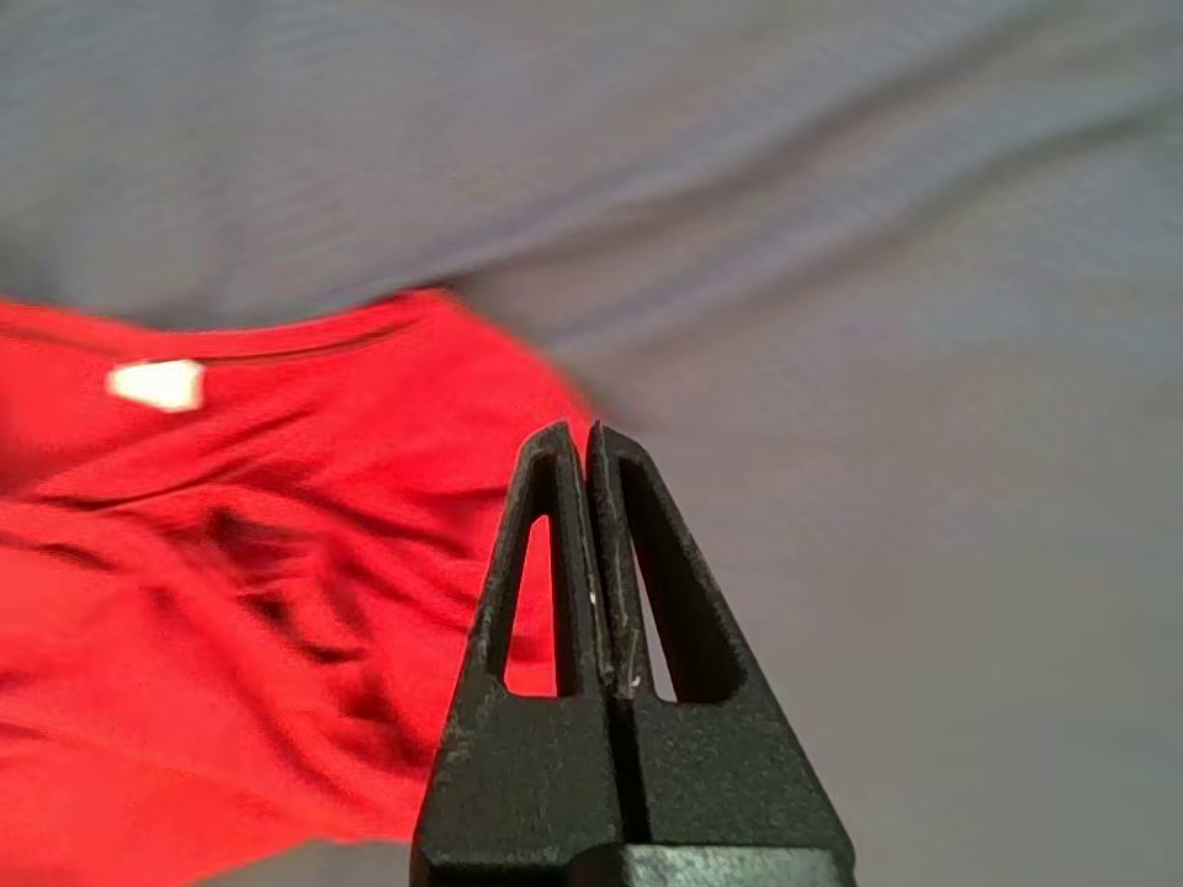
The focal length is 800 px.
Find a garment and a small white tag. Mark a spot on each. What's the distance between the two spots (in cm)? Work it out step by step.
Garment: pixel (99, 607), depth ≈ 27.6 cm
Small white tag: pixel (159, 386), depth ≈ 28.0 cm
Offset in the image plane ≈ 8.0 cm
Depth offset = 28.0 - 27.6 = 0.4 cm
Total distance = sqrt(offset in the image plane^2 + depth offset^2) = sqrt(8.0^2 + 0.4^2) = 8.0 cm
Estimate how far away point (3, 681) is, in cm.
28.2
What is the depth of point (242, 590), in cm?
27.7
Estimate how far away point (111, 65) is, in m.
0.298
